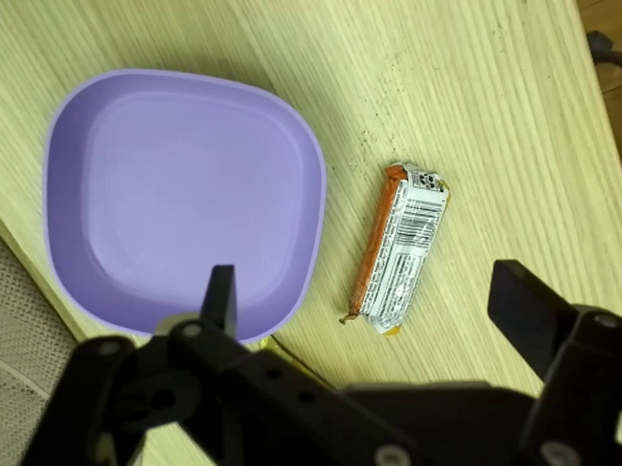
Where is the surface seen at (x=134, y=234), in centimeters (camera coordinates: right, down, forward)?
(-13.0, 0.1, 33.8)

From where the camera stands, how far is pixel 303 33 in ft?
0.991

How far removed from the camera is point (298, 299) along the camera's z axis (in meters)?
0.328

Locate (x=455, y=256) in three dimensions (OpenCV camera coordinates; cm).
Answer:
(10.6, 1.7, 35.7)

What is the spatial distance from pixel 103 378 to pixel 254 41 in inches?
10.23

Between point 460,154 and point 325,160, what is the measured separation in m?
0.092

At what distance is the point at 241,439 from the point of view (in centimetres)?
9.4

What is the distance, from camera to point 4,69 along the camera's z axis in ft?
0.983

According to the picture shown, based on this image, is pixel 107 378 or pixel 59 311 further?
pixel 59 311

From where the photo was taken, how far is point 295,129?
1.012ft

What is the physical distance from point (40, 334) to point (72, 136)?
155 millimetres

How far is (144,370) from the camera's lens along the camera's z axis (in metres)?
0.103

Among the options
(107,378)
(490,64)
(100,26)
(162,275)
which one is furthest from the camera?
(162,275)

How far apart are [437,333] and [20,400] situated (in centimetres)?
34.6

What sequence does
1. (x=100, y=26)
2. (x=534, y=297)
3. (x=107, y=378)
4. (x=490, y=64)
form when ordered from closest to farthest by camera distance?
(x=107, y=378) → (x=534, y=297) → (x=100, y=26) → (x=490, y=64)

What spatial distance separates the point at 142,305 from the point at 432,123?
0.810 ft

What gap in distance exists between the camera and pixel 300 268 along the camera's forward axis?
0.333 metres

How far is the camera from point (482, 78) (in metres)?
0.317

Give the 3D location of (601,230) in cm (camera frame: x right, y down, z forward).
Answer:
(20.7, -0.2, 35.6)

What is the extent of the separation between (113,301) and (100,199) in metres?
0.077

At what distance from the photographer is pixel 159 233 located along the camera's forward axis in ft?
1.111

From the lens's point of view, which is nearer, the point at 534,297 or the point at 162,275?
the point at 534,297

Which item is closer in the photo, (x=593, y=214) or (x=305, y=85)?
(x=305, y=85)
